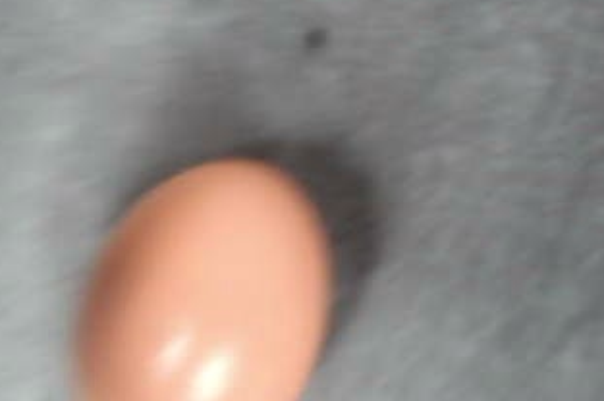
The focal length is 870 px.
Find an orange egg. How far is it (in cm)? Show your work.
Pixel: (203, 319)
Endpoints: (90, 288), (313, 362)
Apparent size = sqrt((313 - 90)**2 + (362 - 288)**2) = 235 px
Physical size ~ 4.1 cm
Distance = focal length * physical size / apparent size = 870 * 4.1 / 235 = 15.2 cm
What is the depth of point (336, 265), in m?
0.175
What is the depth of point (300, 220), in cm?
14.8
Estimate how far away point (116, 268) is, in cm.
15.0
